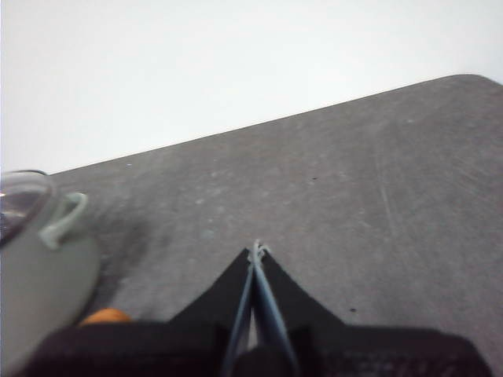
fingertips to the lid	16.2 inches
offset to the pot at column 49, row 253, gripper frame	left 8.3 inches, down 4.7 inches and forward 7.7 inches
